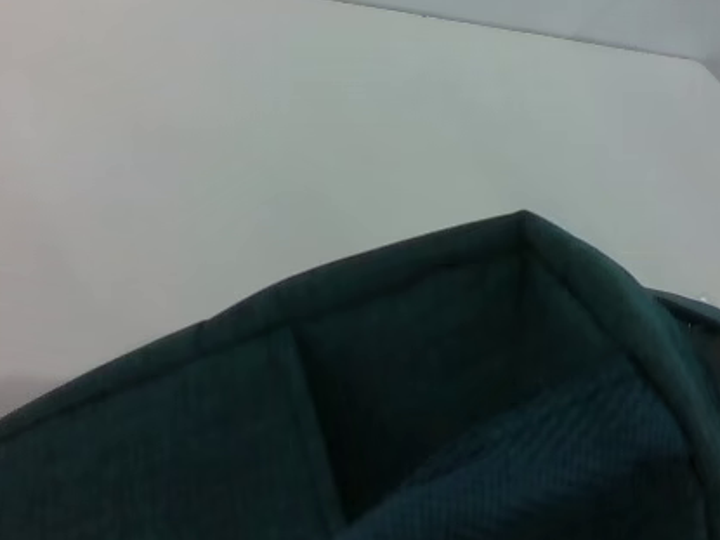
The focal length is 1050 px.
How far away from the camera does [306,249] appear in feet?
1.51

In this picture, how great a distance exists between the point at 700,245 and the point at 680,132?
116 mm

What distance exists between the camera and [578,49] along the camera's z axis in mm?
745

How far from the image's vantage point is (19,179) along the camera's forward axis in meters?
0.39

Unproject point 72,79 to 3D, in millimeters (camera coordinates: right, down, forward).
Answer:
(-115, -76, 426)

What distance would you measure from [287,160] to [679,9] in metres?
0.42

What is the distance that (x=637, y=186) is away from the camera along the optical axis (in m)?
0.70

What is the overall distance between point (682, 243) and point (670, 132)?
11.7 centimetres

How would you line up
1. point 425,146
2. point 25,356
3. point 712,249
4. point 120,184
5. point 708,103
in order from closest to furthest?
point 25,356 < point 120,184 < point 425,146 < point 712,249 < point 708,103

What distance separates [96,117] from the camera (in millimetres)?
423

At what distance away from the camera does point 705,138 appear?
0.81 metres

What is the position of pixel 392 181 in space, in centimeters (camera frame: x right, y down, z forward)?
(1.6, -4.4, 52.7)

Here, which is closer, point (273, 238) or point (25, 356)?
point (25, 356)

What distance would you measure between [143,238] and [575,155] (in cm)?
34.2

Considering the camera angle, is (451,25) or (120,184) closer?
(120,184)

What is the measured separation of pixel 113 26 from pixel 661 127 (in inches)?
17.77

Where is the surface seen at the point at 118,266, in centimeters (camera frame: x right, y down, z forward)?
(-8.8, -0.1, 39.2)

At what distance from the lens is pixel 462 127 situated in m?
0.59

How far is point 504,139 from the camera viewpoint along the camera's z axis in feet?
2.03

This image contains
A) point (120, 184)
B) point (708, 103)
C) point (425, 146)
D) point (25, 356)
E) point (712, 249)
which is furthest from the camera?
point (708, 103)

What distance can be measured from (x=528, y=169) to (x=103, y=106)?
277 millimetres

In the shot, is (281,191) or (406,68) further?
(406,68)

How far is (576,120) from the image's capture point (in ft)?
2.26
